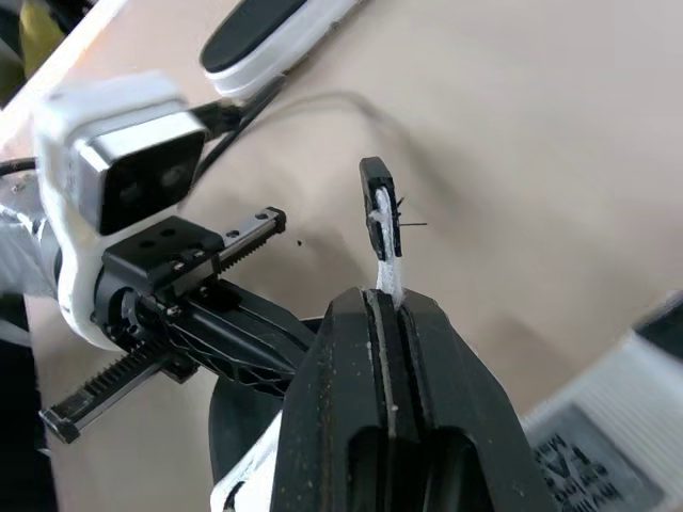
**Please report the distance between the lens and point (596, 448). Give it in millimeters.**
103mm from the camera.

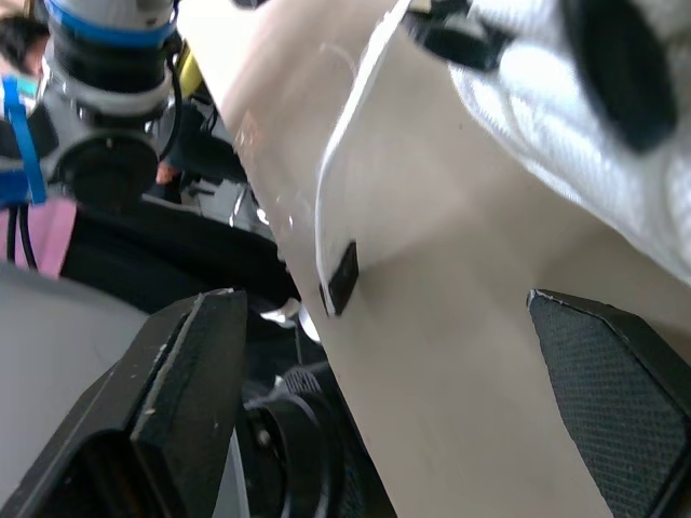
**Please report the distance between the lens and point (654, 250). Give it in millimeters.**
79mm from the camera.

